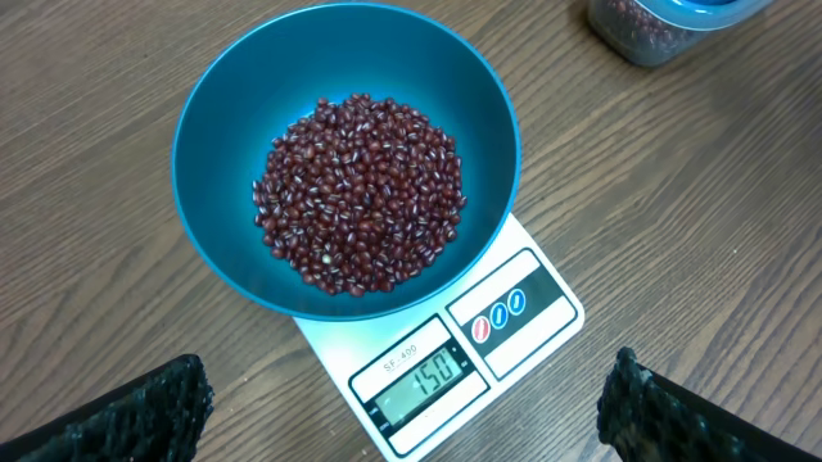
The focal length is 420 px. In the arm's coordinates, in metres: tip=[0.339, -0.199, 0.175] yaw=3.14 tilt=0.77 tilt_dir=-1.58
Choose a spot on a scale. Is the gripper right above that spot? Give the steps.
Scale: pixel (420, 363)
Going straight down, the gripper lands at: (408, 372)
Error right in the image ≈ 0.007 m
Error up in the image ≈ 0.005 m
Image right, in the arm's axes = (cos(yaw), sin(yaw)) = (cos(3.14), sin(3.14)) = (-1.000, 0.002)
Image up, in the arm's axes = (-sin(yaw), cos(yaw)) = (-0.002, -1.000)
Move = error right × image right + error up × image up = 0.007 × (-1.000, 0.002) + 0.005 × (-0.002, -1.000) = (-0.007, -0.005) m
New position = tip + move = (0.339, -0.199) + (-0.007, -0.005) = (0.332, -0.204) m
Length of the move = √((-0.007)² + (-0.005)²) = 0.009 m
Lined up (within 0.02 m)? 0.009 < 0.02, so yes
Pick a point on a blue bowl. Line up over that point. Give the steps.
Blue bowl: pixel (335, 50)
Going straight down, the gripper lands at: (408, 372)
Error right in the image ≈ -0.045 m
Error up in the image ≈ 0.180 m
Image right, in the arm's axes = (cos(yaw), sin(yaw)) = (cos(3.14), sin(3.14)) = (-1.000, 0.002)
Image up, in the arm's axes = (-sin(yaw), cos(yaw)) = (-0.002, -1.000)
Move = error right × image right + error up × image up = -0.045 × (-1.000, 0.002) + 0.180 × (-0.002, -1.000) = (0.045, -0.180) m
New position = tip + move = (0.339, -0.199) + (0.045, -0.180) = (0.384, -0.379) m
Length of the move = √(0.045² + (-0.180)²) = 0.186 m
Lined up before moving (within 0.02 m)? 0.186 ≥ 0.02, so no
